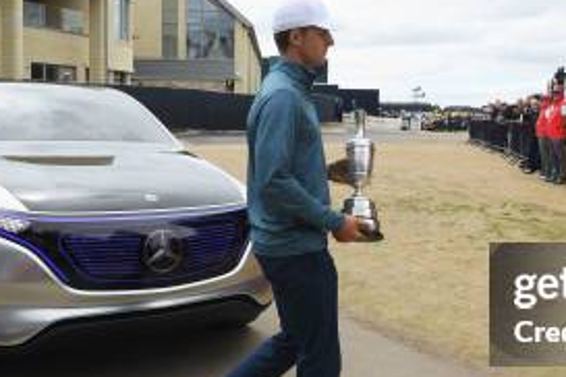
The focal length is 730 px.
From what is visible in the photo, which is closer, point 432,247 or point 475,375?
point 475,375

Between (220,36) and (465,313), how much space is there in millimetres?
41630

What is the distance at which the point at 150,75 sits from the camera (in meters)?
44.4

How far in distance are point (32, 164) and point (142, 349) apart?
126 centimetres

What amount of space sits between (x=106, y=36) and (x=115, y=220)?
31740mm

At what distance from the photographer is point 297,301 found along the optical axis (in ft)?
8.79

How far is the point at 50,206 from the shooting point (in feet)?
12.3

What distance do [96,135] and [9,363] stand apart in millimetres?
1572

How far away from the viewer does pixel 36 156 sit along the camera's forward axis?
453 cm

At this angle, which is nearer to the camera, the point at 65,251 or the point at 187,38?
the point at 65,251

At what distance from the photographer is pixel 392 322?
16.9 feet

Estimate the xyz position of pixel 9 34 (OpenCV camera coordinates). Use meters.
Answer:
(-10.15, -5.84, 28.89)

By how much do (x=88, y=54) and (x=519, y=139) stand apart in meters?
20.7

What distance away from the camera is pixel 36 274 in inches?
142

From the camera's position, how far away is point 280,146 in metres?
2.55

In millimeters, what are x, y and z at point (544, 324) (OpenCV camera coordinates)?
(1665, 866, 4529)

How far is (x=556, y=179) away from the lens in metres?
14.5

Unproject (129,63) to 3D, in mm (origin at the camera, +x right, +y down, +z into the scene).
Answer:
(-7422, -6209, 37149)

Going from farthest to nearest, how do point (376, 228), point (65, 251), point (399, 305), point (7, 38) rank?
point (7, 38), point (399, 305), point (65, 251), point (376, 228)

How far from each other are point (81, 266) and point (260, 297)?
963 mm

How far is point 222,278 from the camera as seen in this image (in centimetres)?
394

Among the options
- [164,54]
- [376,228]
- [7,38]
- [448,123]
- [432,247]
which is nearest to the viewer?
[376,228]

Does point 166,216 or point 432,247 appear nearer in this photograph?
point 166,216
